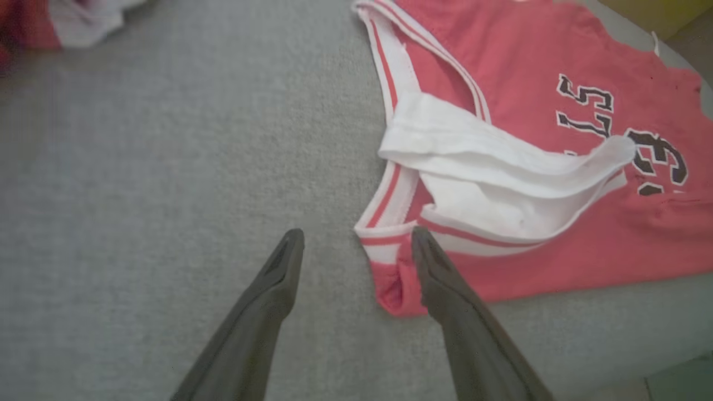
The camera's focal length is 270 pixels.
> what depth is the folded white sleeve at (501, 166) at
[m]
0.126 m
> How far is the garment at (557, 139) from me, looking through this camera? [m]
0.176 m
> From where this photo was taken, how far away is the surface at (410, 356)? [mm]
124 mm
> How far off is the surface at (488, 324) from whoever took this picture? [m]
0.063 m
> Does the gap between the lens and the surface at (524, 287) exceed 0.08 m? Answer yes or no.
Yes
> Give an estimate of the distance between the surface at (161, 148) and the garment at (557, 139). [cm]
22.4 cm
